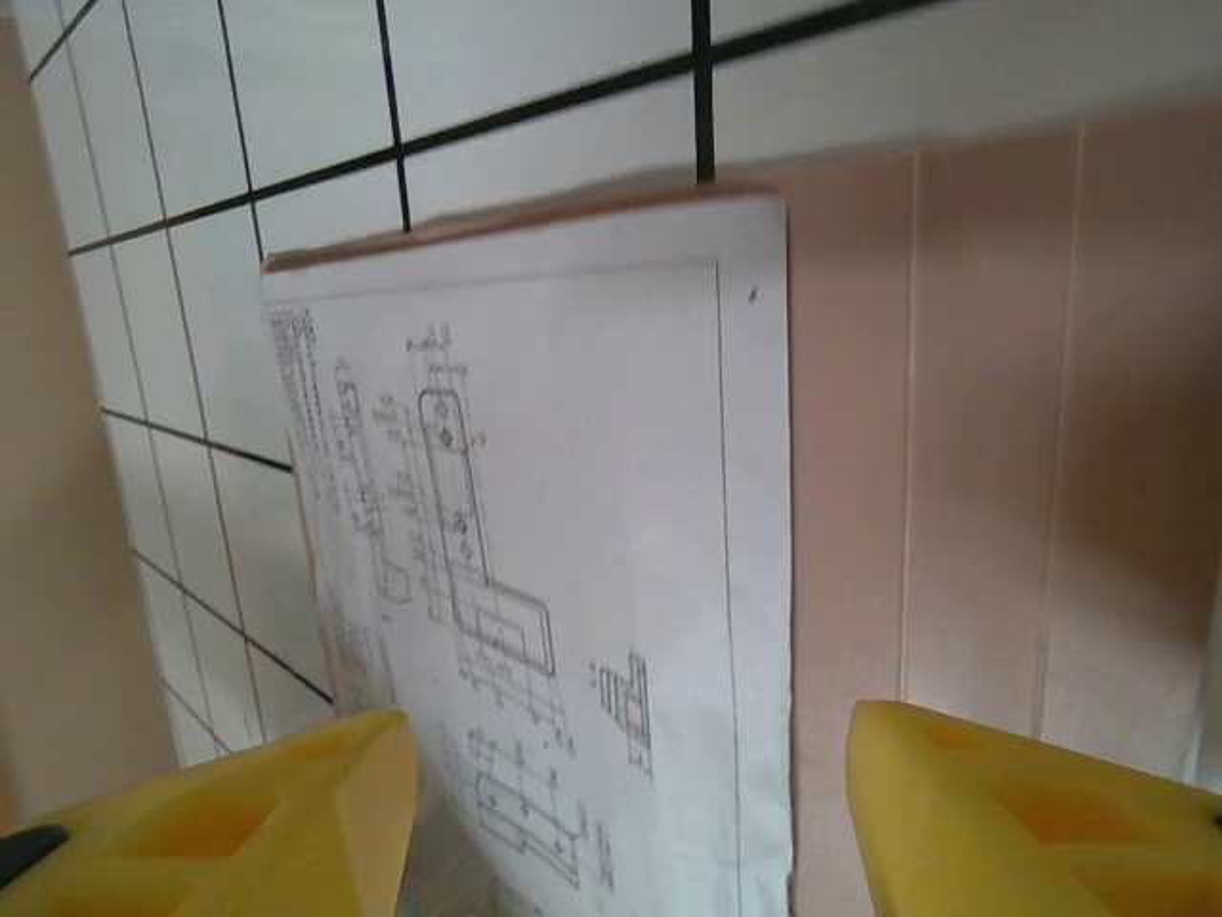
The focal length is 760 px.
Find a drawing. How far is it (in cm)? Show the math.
Position in the image: (363, 495)
Opposite edges: (336, 391), (394, 601)
Span in pixels = √((394 - 336)² + (601 - 391)²) = 218 px
Actual span ≈ 7.2 cm
Depth = focal length · actual span / span in pixels = 760 · 7.2 / 218 = 25.1 cm
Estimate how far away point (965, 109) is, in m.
0.10
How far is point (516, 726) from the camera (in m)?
0.21
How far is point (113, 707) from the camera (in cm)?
57.2
